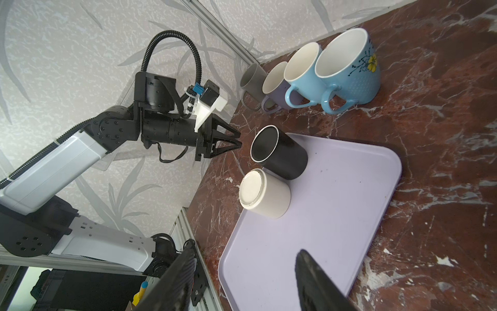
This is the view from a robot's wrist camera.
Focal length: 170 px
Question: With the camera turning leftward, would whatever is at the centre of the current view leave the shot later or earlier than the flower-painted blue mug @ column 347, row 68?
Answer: later

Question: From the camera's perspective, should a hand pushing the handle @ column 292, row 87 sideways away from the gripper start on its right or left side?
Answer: left

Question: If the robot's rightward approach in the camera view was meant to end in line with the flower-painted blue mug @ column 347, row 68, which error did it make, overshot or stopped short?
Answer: stopped short

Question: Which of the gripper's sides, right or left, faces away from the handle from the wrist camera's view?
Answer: left

